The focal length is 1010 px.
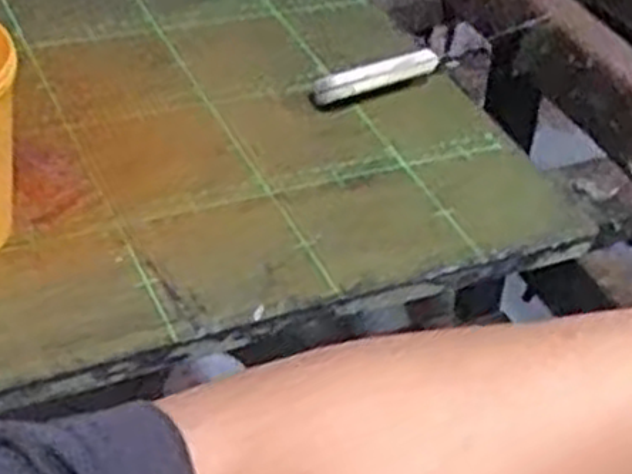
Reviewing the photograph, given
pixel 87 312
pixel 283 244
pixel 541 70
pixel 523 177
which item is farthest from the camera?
pixel 541 70

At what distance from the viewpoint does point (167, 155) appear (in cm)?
62.6

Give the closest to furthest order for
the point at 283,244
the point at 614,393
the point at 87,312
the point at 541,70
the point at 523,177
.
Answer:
the point at 614,393, the point at 87,312, the point at 283,244, the point at 523,177, the point at 541,70

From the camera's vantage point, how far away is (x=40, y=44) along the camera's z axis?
0.714 m

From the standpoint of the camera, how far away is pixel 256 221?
0.607m

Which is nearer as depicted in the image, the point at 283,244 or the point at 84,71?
the point at 283,244

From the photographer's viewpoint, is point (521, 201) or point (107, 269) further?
point (521, 201)

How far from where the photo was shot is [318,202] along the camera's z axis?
0.634 m

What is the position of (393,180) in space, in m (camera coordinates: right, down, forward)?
(0.050, -0.037, 0.657)

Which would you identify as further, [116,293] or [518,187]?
[518,187]

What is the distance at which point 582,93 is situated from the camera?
0.739m

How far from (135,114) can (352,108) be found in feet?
0.515

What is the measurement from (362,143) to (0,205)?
272 millimetres

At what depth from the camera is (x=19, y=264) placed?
548mm

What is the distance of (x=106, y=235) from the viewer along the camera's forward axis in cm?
57.1

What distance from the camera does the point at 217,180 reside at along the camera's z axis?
0.620 meters

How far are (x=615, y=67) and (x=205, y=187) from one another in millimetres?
307

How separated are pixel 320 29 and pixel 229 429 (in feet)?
1.984

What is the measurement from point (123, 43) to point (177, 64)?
48 mm

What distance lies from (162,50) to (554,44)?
28.7 cm

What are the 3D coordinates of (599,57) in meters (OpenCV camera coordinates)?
(0.200, -0.127, 0.722)

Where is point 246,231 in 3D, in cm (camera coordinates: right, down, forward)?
(-4.1, -0.3, 59.9)

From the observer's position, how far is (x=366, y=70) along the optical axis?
700 millimetres
